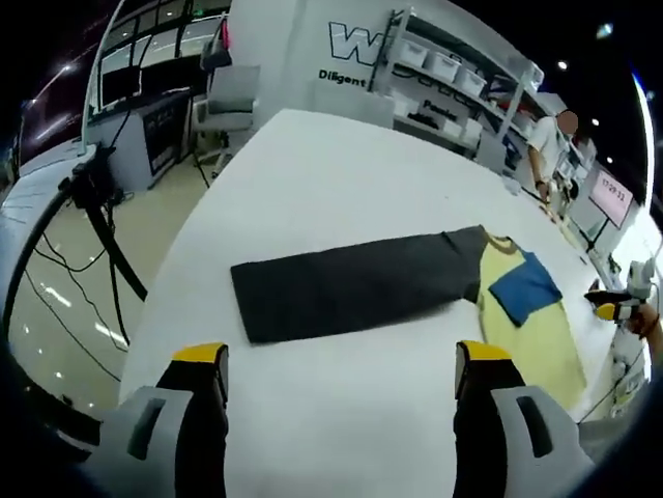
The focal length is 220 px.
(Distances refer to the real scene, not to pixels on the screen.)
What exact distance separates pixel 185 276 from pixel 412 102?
2.472 metres

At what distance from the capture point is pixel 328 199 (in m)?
0.347

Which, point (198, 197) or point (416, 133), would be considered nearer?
point (198, 197)

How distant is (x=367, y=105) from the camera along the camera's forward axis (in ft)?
2.947

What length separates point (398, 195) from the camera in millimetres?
413

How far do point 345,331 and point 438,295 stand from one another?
0.125m

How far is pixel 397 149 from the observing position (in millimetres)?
656

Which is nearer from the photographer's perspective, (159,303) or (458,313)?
(159,303)

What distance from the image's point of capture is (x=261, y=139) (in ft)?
1.596

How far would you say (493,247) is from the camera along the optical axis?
1.213ft

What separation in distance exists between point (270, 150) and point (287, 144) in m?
0.062

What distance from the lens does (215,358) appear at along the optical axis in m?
0.083

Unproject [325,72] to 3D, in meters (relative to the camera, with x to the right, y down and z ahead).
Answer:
(-0.115, -1.936, 1.834)

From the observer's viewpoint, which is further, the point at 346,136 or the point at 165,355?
the point at 346,136

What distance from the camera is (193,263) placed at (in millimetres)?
208

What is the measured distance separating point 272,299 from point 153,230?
148.9 centimetres

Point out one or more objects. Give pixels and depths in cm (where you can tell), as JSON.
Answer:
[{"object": "dark grey sleeve", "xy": [352, 285], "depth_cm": 23.3}, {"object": "person", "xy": [549, 145]}, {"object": "tripod", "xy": [98, 208]}, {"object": "white table", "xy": [342, 187], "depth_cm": 38.4}]

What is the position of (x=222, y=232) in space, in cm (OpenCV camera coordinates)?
(-14.3, -2.0, 24.8)
